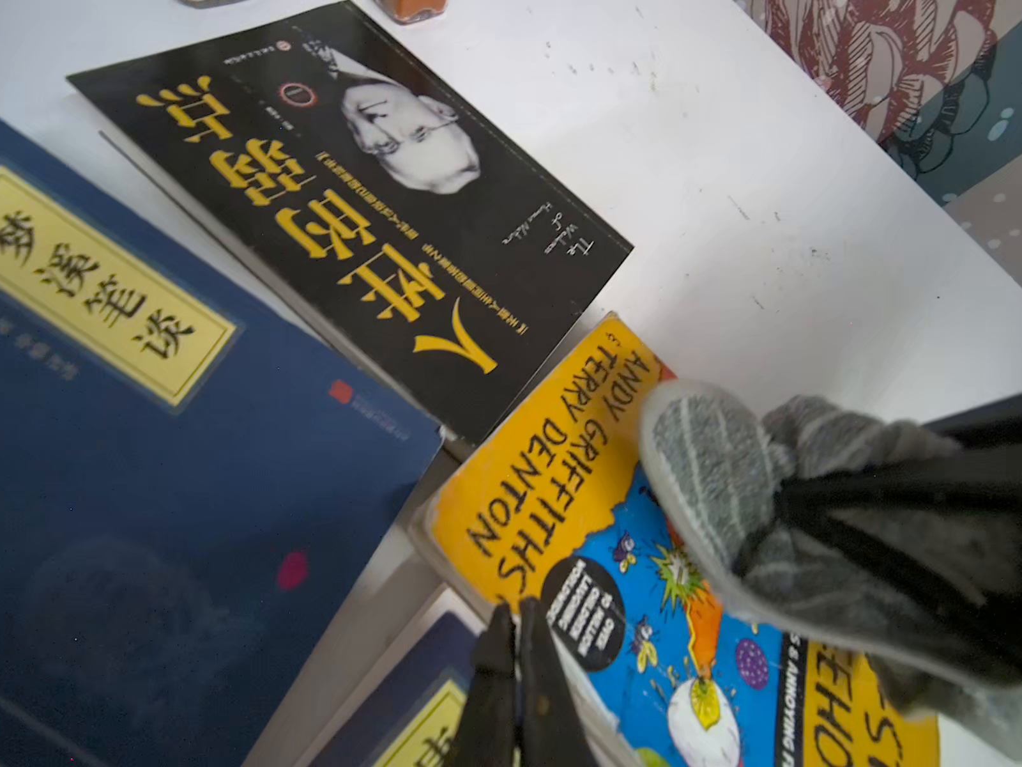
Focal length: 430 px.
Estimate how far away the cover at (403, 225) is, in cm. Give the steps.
Physical span: about 22.9 cm
Edges: (194, 45), (550, 352)
Span in pixels = sqrt((550 - 194)^2 + (352 - 45)^2) = 470 px
Depth = focal length * physical span / span in pixels = 430 * 22.9 / 470 = 21.0 cm
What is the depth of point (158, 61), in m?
0.203
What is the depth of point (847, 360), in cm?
28.9
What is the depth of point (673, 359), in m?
0.243
